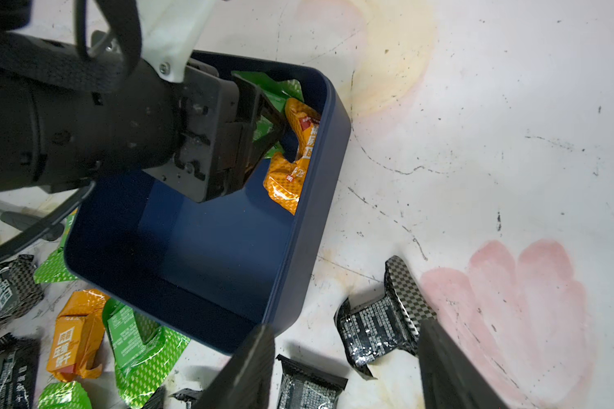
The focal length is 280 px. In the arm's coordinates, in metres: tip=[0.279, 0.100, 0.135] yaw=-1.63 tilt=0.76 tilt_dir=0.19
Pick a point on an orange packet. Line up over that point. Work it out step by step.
Orange packet: pixel (290, 178)
Going straight down, the gripper lands at: (378, 300)
Error right in the image ≈ -0.063 m
Error up in the image ≈ 0.082 m
Image right, in the arm's axes = (cos(yaw), sin(yaw)) = (cos(-1.63), sin(-1.63)) = (-0.059, -0.998)
Image up, in the arm's axes = (-sin(yaw), cos(yaw)) = (0.998, -0.059)
Move = error right * image right + error up * image up = -0.063 * (-0.059, -0.998) + 0.082 * (0.998, -0.059) = (0.086, 0.058) m
Goal = tip + move = (0.279, 0.100) + (0.086, 0.058) = (0.365, 0.158) m
Distance to move = sqrt(0.086^2 + 0.058^2) = 0.104 m
Already lined up (within 0.02 m)? 0.104 >= 0.02, so no
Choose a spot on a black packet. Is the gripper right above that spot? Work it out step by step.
Black packet: pixel (379, 321)
Going straight down, the gripper lands at: (378, 300)
Error right in the image ≈ 0.001 m
Error up in the image ≈ -0.012 m
Image right, in the arm's axes = (cos(yaw), sin(yaw)) = (cos(-1.63), sin(-1.63)) = (-0.059, -0.998)
Image up, in the arm's axes = (-sin(yaw), cos(yaw)) = (0.998, -0.059)
Move = error right * image right + error up * image up = 0.001 * (-0.059, -0.998) + (-0.012) * (0.998, -0.059) = (-0.012, 0.000) m
Goal = tip + move = (0.279, 0.100) + (-0.012, 0.000) = (0.267, 0.100) m
Distance to move = sqrt((-0.012)^2 + 0.000^2) = 0.012 m
Lined up (within 0.02 m)? 0.012 < 0.02, so yes
